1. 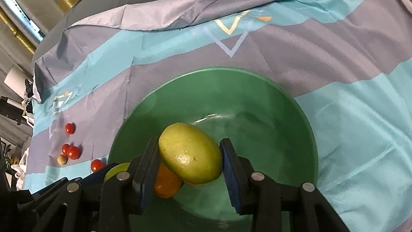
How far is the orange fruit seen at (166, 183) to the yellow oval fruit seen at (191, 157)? 0.11 m
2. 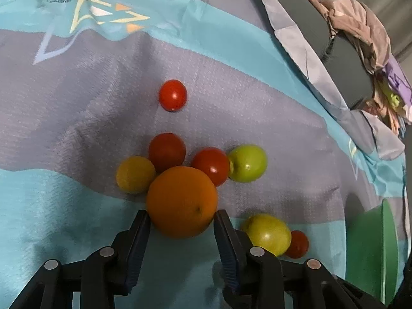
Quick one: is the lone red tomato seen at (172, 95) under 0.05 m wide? yes
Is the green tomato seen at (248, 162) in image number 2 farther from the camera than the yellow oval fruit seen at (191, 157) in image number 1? yes
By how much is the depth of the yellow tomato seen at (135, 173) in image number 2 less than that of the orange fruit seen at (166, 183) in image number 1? 0.05 m
